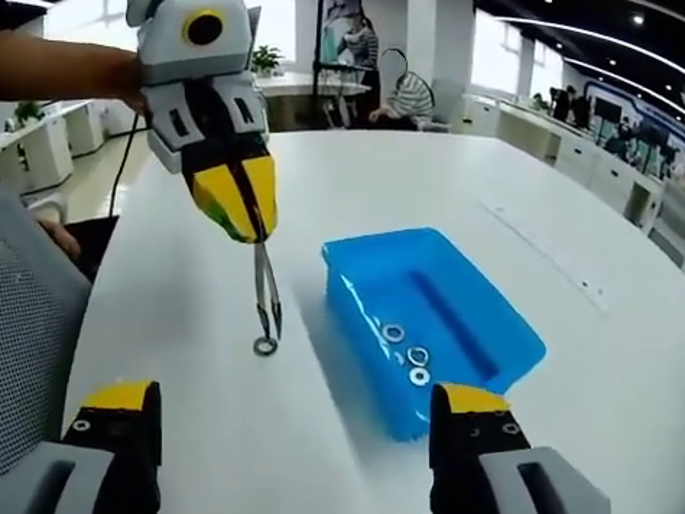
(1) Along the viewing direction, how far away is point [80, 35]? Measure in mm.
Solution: Around 2063 millimetres.
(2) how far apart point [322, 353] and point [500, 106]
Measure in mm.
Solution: 3306 millimetres
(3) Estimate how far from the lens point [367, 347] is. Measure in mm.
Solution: About 201 millimetres from the camera.
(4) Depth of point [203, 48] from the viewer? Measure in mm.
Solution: 144 millimetres from the camera.
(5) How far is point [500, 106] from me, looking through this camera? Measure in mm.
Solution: About 2574 millimetres from the camera.
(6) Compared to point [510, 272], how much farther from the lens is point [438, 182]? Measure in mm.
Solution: 206 millimetres.
